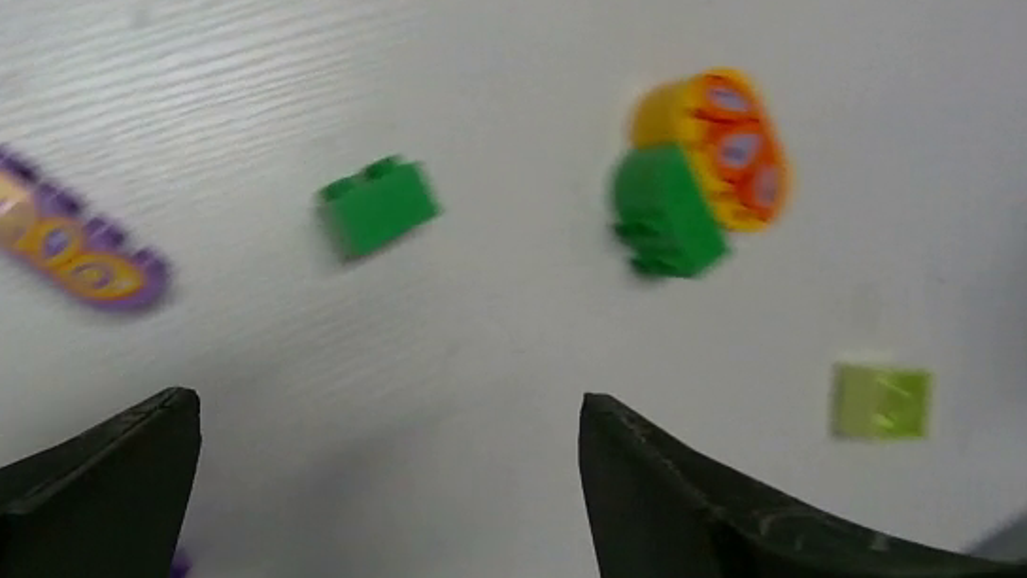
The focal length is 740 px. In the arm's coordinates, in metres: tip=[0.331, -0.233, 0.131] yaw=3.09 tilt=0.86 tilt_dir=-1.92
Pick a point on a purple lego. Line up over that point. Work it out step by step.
Purple lego: at (34, 220)
Going straight down, the gripper lands at: (292, 345)
Gap right in the image ~ -0.076 m
Gap up in the image ~ 0.041 m
Image right, in the arm's axes = (cos(yaw), sin(yaw)) = (cos(3.09), sin(3.09)) = (-0.999, 0.052)
Image up, in the arm's axes = (-sin(yaw), cos(yaw)) = (-0.052, -0.999)
Move = gap right * image right + gap up * image up = -0.076 * (-0.999, 0.052) + 0.041 * (-0.052, -0.999) = (0.074, -0.045) m
Goal = tip + move = (0.331, -0.233) + (0.074, -0.045) = (0.405, -0.278) m
Distance to move = sqrt(0.074**2 + (-0.045)**2) = 0.087 m
Lined up before moving (within 0.02 m)? 0.087 >= 0.02, so no
